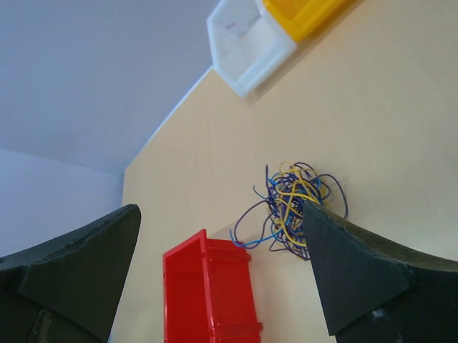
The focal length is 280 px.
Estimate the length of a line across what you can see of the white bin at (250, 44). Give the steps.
True size ≈ 11.8 cm
Edges: (213, 65), (270, 16)
Size in the image = √((270 - 213)² + (65 - 16)²) = 75 px
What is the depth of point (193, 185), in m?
0.581
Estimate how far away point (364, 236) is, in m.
0.095
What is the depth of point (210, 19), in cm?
51.8
